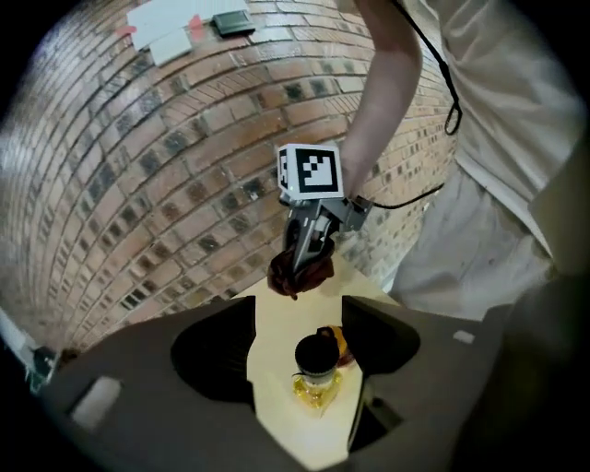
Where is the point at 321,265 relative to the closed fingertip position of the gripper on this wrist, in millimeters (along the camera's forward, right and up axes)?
(94, 29, 5)

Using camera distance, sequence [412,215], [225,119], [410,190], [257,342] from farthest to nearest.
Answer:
1. [412,215]
2. [410,190]
3. [257,342]
4. [225,119]

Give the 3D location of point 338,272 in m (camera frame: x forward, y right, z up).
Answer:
(0.358, 0.113, -0.107)

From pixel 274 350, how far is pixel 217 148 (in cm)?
46.2

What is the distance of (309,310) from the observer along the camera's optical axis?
0.305 meters

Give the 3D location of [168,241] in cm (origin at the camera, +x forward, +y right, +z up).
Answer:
(28.0, -32.8, -2.4)

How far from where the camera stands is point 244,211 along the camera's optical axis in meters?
0.337

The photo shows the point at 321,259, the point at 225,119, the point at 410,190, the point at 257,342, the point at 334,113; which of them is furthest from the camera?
the point at 410,190

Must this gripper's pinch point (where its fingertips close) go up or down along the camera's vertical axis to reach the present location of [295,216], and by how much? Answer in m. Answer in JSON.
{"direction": "up", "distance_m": 0.080}

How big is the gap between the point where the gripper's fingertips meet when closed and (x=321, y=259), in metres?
0.096

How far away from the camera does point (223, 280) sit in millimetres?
388

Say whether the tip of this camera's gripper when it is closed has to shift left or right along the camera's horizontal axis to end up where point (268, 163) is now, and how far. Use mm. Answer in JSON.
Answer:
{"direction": "left", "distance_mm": 76}

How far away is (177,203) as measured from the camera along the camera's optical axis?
0.853 ft

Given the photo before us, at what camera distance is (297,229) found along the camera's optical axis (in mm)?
230

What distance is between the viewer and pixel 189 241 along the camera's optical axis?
30.4 centimetres

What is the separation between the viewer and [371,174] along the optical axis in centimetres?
46.7

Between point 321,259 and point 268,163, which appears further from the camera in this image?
point 268,163

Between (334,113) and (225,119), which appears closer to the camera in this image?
(225,119)

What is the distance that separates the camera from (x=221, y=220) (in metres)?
0.321

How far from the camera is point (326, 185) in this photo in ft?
0.503

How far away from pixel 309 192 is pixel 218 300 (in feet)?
1.536

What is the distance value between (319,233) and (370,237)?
517 mm

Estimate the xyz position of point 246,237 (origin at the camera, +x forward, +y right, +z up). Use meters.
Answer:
(0.366, -0.137, -0.013)

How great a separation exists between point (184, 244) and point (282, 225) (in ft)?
0.887

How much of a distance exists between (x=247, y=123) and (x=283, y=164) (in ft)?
0.659

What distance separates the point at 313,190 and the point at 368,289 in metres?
0.270

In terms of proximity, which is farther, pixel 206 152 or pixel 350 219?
pixel 206 152
